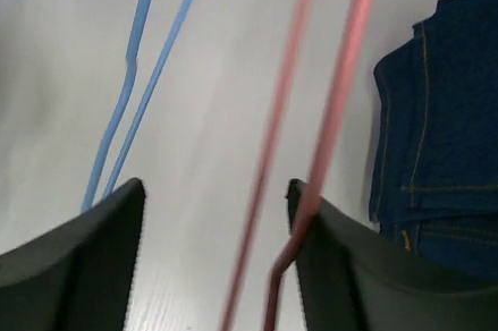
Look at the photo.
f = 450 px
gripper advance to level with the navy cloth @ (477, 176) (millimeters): 73
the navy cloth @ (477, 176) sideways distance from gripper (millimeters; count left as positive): -163
